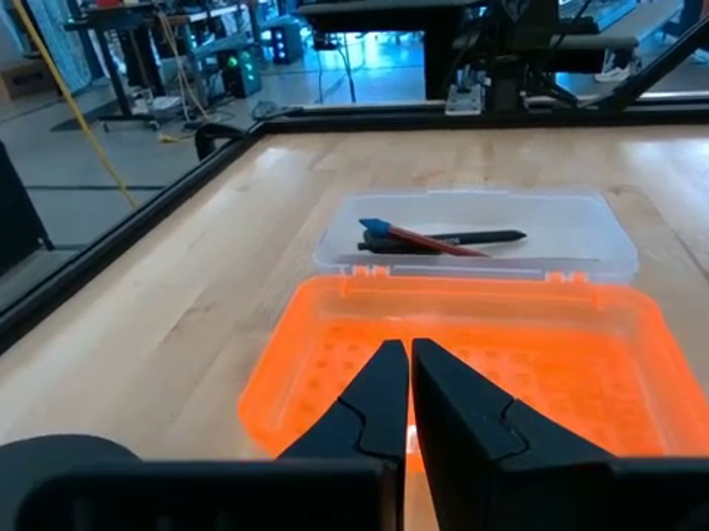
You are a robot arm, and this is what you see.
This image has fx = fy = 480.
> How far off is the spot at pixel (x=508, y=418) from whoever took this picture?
about 68mm
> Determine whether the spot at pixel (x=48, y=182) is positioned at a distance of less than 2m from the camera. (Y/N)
N
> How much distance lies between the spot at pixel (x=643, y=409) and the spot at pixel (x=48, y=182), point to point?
about 3659mm
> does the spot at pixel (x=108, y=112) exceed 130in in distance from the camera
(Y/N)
Y
